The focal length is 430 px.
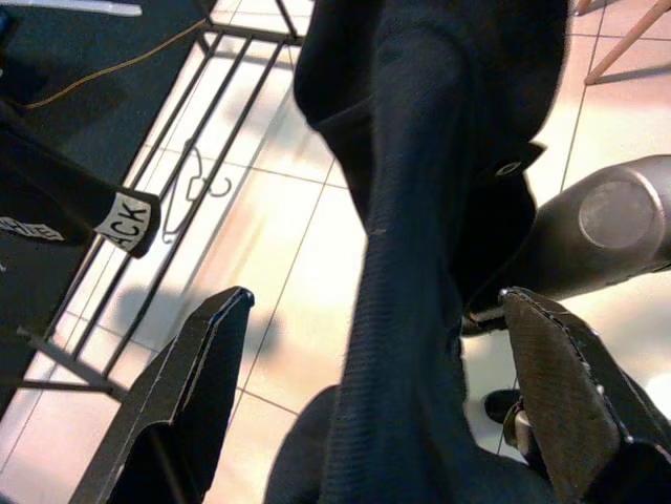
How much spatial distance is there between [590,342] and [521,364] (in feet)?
0.081

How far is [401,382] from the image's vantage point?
0.078 metres

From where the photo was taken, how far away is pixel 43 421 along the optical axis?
1089 millimetres

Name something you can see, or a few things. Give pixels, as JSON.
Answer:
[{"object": "cloth", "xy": [408, 211]}]

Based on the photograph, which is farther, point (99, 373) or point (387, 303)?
point (99, 373)

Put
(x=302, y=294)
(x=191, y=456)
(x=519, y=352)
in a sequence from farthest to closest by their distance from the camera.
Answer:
(x=302, y=294) > (x=519, y=352) > (x=191, y=456)

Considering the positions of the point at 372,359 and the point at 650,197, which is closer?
the point at 372,359

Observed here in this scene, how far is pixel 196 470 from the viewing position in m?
0.074

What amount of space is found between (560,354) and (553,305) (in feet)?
0.046

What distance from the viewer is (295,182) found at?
1.137 metres

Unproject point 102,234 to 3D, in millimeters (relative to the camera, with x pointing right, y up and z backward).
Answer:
(-380, 24, -681)

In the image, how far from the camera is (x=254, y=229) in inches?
44.15

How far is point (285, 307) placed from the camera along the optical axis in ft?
3.381

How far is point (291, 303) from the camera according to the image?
1.029 m

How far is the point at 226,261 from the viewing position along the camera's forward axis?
43.68 inches

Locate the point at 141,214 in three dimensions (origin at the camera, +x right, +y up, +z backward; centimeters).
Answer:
(-32.6, 5.8, -69.9)

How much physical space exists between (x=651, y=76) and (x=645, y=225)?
0.943 metres

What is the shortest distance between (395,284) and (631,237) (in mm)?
281
